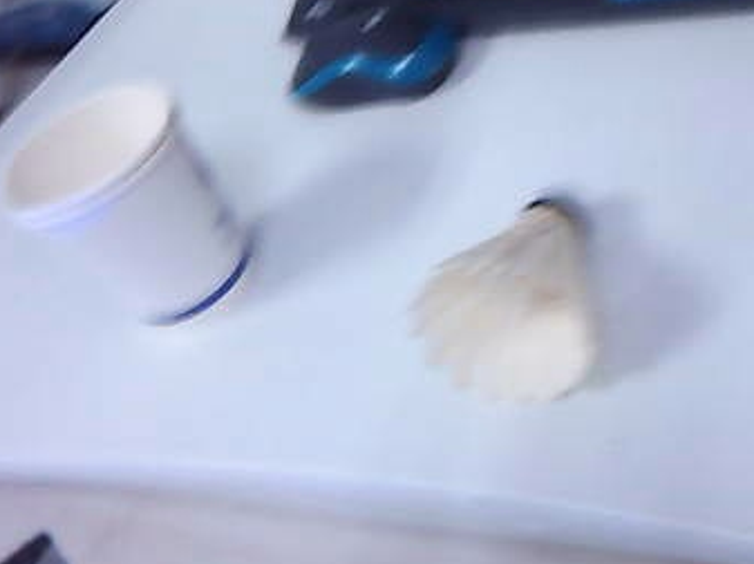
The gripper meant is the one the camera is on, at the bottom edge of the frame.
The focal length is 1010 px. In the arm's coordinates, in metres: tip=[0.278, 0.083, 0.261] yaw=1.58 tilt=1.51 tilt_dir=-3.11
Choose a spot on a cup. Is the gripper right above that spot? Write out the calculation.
Cup: at (108, 182)
Where the gripper would land: below the picture
Offset right in the picture: about -0.188 m
Offset up in the picture: about 0.241 m
Picture right, in the arm's axes = (cos(yaw), sin(yaw)) = (cos(1.58), sin(1.58)) = (-0.009, 1.000)
Picture up, in the arm's axes = (-sin(yaw), cos(yaw)) = (-1.000, -0.009)
Move = offset right * picture right + offset up * picture up = -0.188 * (-0.009, 1.000) + 0.241 * (-1.000, -0.009) = (-0.239, -0.190) m
Goal = tip + move = (0.278, 0.083) + (-0.239, -0.190) = (0.039, -0.107) m
Length of the move = sqrt((-0.239)^2 + (-0.190)^2) = 0.305 m
Lined up (within 0.02 m)? 0.305 >= 0.02, so no
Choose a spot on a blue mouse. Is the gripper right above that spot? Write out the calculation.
Blue mouse: at (383, 54)
Where the gripper would land: below the picture
Offset right in the picture: about -0.120 m
Offset up in the picture: about 0.381 m
Picture right, in the arm's axes = (cos(yaw), sin(yaw)) = (cos(1.58), sin(1.58)) = (-0.009, 1.000)
Picture up, in the arm's axes = (-sin(yaw), cos(yaw)) = (-1.000, -0.009)
Move = offset right * picture right + offset up * picture up = -0.120 * (-0.009, 1.000) + 0.381 * (-1.000, -0.009) = (-0.380, -0.123) m
Goal = tip + move = (0.278, 0.083) + (-0.380, -0.123) = (-0.102, -0.040) m
Length of the move = sqrt((-0.380)^2 + (-0.123)^2) = 0.399 m
Lined up (within 0.02 m)? 0.399 >= 0.02, so no
